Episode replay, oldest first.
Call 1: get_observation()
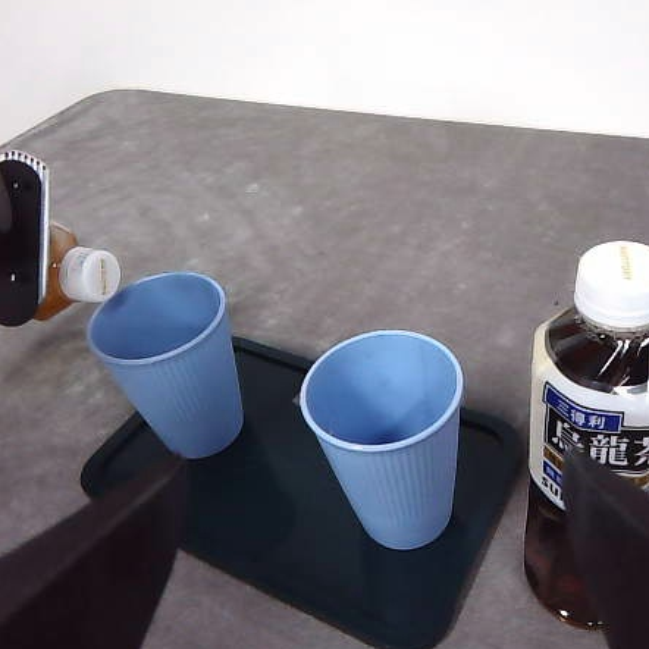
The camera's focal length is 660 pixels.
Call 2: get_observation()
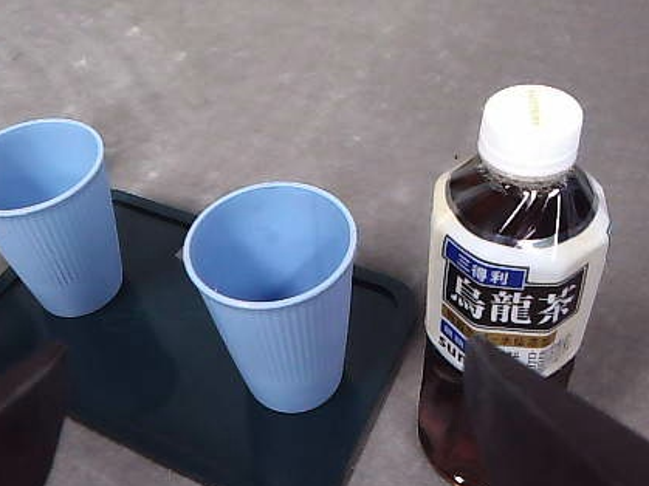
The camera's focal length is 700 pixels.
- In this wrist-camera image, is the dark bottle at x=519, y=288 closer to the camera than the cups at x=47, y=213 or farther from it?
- Closer.
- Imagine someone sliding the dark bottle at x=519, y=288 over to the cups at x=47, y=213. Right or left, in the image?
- Left.
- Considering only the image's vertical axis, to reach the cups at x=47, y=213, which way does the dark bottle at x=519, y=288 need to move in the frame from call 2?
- Up.
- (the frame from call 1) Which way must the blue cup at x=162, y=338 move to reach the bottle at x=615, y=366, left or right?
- Right.
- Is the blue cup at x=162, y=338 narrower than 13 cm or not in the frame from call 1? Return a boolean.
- True
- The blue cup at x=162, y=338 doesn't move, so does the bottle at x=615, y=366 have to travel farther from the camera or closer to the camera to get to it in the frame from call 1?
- Farther.
